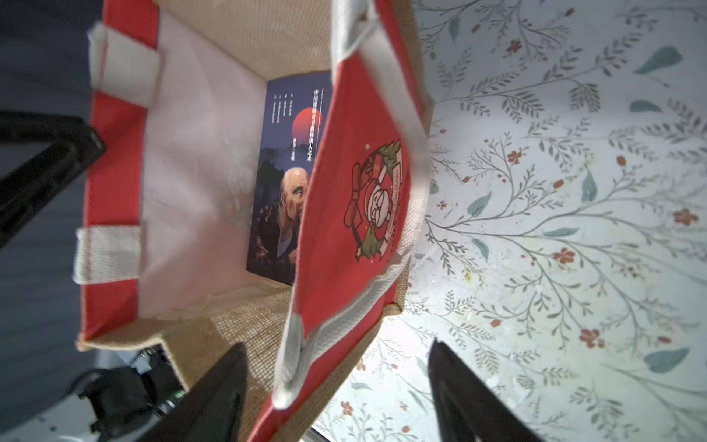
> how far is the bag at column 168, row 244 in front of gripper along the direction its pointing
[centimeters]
roughly 13.5cm
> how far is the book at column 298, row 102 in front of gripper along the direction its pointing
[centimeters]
roughly 23.3cm
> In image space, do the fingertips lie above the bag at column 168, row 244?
no
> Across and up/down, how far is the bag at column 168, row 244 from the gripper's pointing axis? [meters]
0.167m left and 0.039m down
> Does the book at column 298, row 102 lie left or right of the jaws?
left
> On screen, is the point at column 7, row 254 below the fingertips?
no
